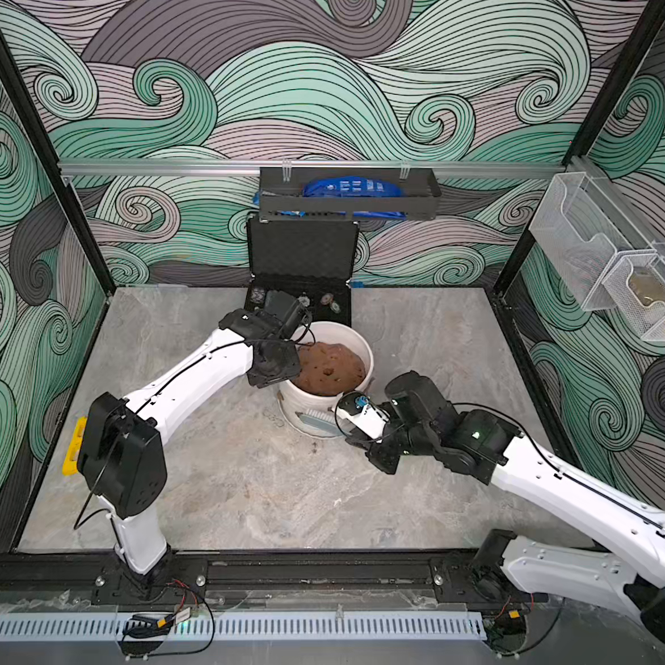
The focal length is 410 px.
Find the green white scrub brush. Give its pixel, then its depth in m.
(319, 416), 0.750 m
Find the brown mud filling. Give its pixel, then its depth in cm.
(331, 369), 92.0 cm
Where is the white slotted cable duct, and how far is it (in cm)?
(7, 626), 70.4 cm
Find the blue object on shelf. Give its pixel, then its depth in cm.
(317, 189), 94.6 cm
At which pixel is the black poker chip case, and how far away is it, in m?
(313, 260), 1.152 m
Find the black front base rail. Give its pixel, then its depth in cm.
(99, 574), 73.8 cm
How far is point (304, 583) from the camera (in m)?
0.757
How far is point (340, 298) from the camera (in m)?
1.184
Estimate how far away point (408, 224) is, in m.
1.122
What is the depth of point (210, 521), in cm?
81.7
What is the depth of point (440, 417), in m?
0.566
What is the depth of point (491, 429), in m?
0.530
